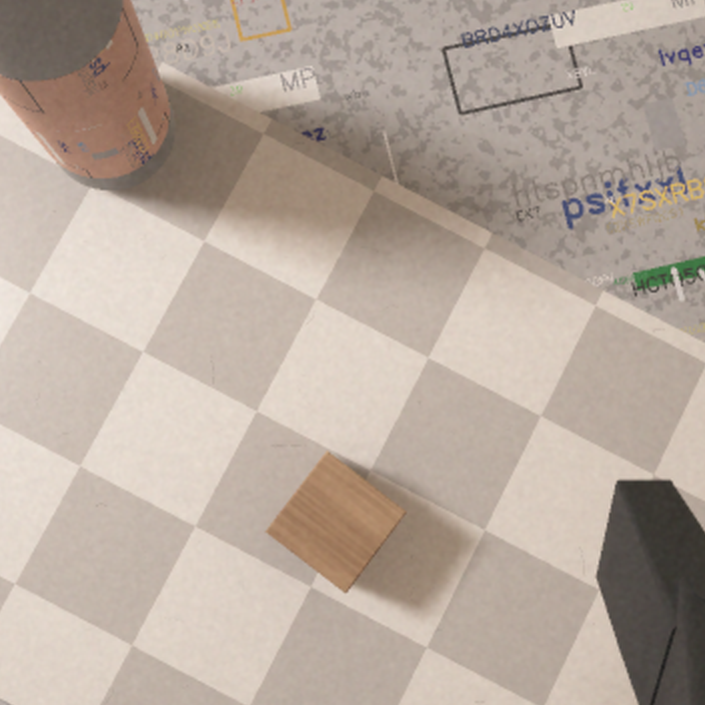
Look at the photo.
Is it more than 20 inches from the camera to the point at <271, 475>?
no
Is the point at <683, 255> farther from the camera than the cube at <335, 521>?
yes
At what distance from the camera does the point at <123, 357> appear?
~13.9 inches
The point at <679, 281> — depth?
~14.4 inches
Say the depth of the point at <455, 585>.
~13.6 inches
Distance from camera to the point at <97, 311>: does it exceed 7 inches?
yes
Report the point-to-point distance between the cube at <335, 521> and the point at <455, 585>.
~2.6 inches
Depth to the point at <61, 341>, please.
~13.8 inches
